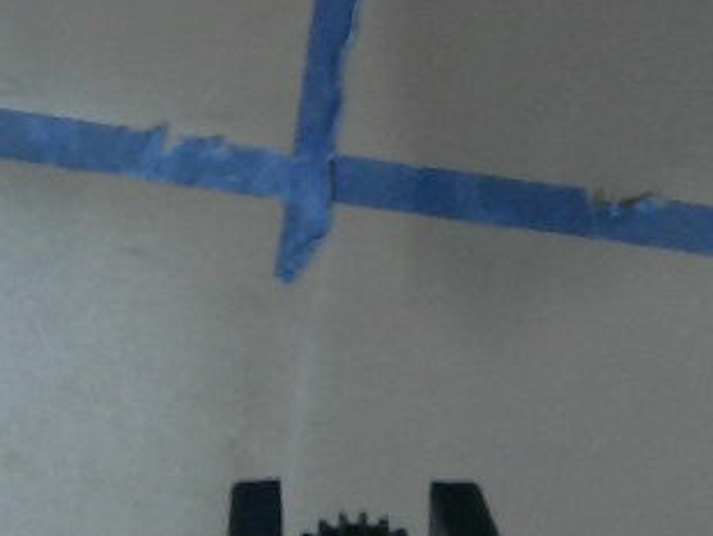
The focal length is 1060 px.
Q: What depth would a depth sensor at the camera report for the spot at (x=509, y=472), in inches? Format: JSON
A: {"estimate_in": 9.1}
Q: From where this photo was taken, how far away is the spot at (x=311, y=521), in inches? Format: JSON
A: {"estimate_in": 9.1}
Q: From the camera, how far is the spot at (x=479, y=231), in inches? Format: JSON
A: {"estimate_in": 8.6}
Q: For the log: distance between the spot at (x=509, y=472) and the spot at (x=162, y=150), in inches? Format: JSON
A: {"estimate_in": 3.9}
Q: how far apart the spot at (x=21, y=316) and the spot at (x=311, y=521)
Answer in inches. Format: JSON
A: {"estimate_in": 2.9}
